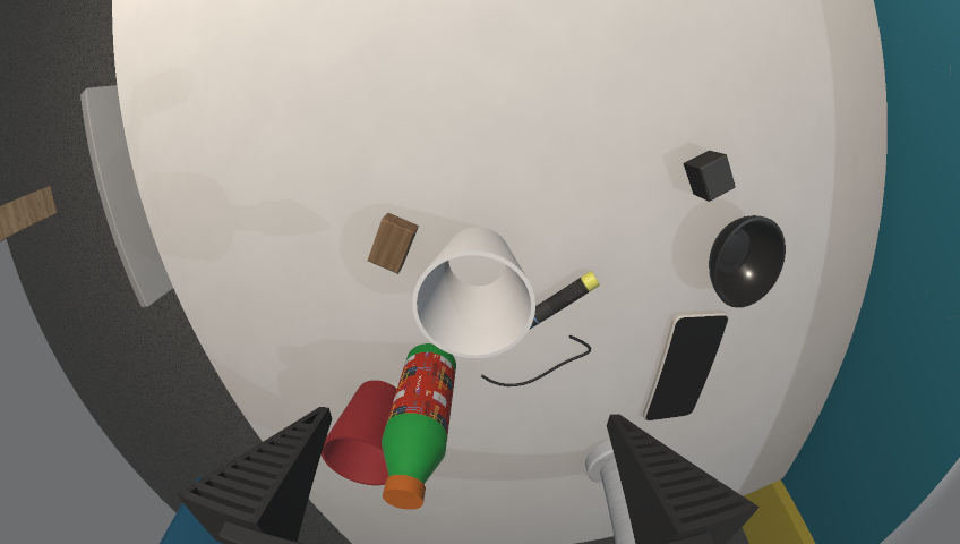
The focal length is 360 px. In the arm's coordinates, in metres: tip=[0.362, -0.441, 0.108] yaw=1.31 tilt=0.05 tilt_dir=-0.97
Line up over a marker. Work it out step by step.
Marker: pixel (565, 297)
Where the gripper would land: (481, 243)
Offset right in the image: about 0.078 m
Offset up in the image: about -0.043 m
Image right, in the arm's axes = (cos(yaw), sin(yaw)) = (cos(1.31), sin(1.31)) = (0.258, 0.966)
Image up, in the arm's axes = (-sin(yaw), cos(yaw)) = (-0.966, 0.258)
Move = offset right * image right + offset up * image up = 0.078 * (0.258, 0.966) + (-0.043) * (-0.966, 0.258) = (0.062, 0.064) m
Target = tip + move = (0.362, -0.441) + (0.062, 0.064) = (0.424, -0.377) m
Length of the move = sqrt(0.062^2 + 0.064^2) = 0.089 m
Already lined up (within 0.02 m)? 0.089 >= 0.02, so no
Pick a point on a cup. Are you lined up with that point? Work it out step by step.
Cup: pixel (474, 297)
Where the gripper would land: (481, 243)
Offset right in the image: about -0.003 m
Offset up in the image: about -0.042 m
Image right, in the arm's axes = (cos(yaw), sin(yaw)) = (cos(1.31), sin(1.31)) = (0.258, 0.966)
Image up, in the arm's axes = (-sin(yaw), cos(yaw)) = (-0.966, 0.258)
Move = offset right * image right + offset up * image up = -0.003 * (0.258, 0.966) + (-0.042) * (-0.966, 0.258) = (0.040, -0.014) m
Target = tip + move = (0.362, -0.441) + (0.040, -0.014) = (0.402, -0.455) m
Length of the move = sqrt(0.040^2 + (-0.014)^2) = 0.042 m
Lined up (within 0.02 m)? 0.042 >= 0.02, so no
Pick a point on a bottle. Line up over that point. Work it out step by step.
Bottle: pixel (418, 425)
Where the gripper would land: (481, 243)
Offset right in the image: about -0.042 m
Offset up in the image: about -0.110 m
Image right, in the arm's axes = (cos(yaw), sin(yaw)) = (cos(1.31), sin(1.31)) = (0.258, 0.966)
Image up, in the arm's axes = (-sin(yaw), cos(yaw)) = (-0.966, 0.258)
Move = offset right * image right + offset up * image up = -0.042 * (0.258, 0.966) + (-0.110) * (-0.966, 0.258) = (0.095, -0.069) m
Target = tip + move = (0.362, -0.441) + (0.095, -0.069) = (0.457, -0.510) m
Length of the move = sqrt(0.095^2 + (-0.069)^2) = 0.117 m
Already lined up (within 0.02 m)? 0.117 >= 0.02, so no
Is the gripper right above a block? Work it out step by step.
Block: pixel (392, 243)
Where the gripper would land: (481, 243)
Offset right in the image: about -0.073 m
Offset up in the image: about 0.005 m
Image right, in the arm's axes = (cos(yaw), sin(yaw)) = (cos(1.31), sin(1.31)) = (0.258, 0.966)
Image up, in the arm's axes = (-sin(yaw), cos(yaw)) = (-0.966, 0.258)
Move = offset right * image right + offset up * image up = -0.073 * (0.258, 0.966) + 0.005 * (-0.966, 0.258) = (-0.024, -0.069) m
Target = tip + move = (0.362, -0.441) + (-0.024, -0.069) = (0.338, -0.510) m
Length of the move = sqrt((-0.024)^2 + (-0.069)^2) = 0.073 m
Lined up (within 0.02 m)? 0.073 >= 0.02, so no
